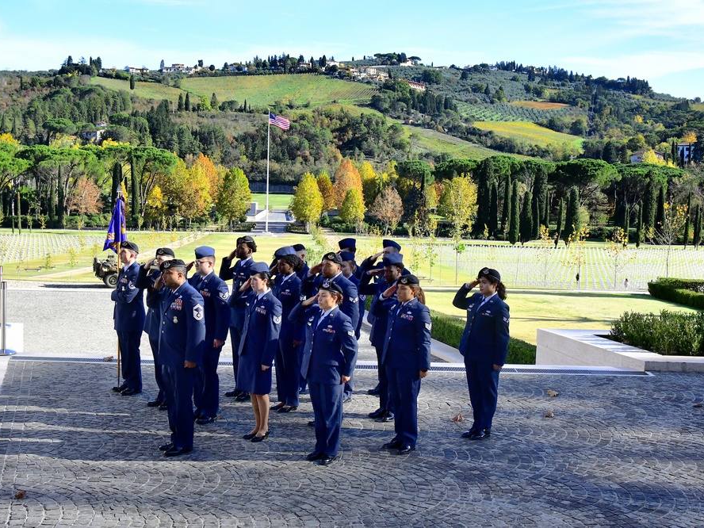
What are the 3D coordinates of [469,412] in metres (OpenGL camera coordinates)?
(1.38, -1.74, -8.62)

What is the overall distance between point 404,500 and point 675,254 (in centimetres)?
5258

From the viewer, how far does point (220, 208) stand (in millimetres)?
71993

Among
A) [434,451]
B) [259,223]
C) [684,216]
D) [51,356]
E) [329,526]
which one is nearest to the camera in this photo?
[329,526]

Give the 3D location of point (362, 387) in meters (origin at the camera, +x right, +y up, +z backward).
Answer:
(0.14, -1.67, -9.95)

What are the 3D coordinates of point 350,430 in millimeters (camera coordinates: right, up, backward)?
(-21, -1771, -7801)

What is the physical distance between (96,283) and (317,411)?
20.7 metres

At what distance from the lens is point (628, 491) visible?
6.17m

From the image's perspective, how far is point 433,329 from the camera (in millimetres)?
16369

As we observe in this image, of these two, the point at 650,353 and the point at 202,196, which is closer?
the point at 650,353

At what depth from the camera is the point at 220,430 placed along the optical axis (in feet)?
25.0

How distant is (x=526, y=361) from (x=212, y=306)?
7.10m

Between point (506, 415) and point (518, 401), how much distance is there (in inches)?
30.1

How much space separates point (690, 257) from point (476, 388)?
159ft

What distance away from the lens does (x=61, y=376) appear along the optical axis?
9870 mm

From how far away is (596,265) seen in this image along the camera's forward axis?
4427cm

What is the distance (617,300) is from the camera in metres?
26.9

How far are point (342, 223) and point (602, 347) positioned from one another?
65.6m

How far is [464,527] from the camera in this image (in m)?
5.34

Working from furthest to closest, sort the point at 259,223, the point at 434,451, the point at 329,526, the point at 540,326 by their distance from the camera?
the point at 259,223 > the point at 540,326 > the point at 434,451 > the point at 329,526

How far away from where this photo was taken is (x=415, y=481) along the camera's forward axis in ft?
20.6

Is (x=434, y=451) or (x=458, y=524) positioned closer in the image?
(x=458, y=524)
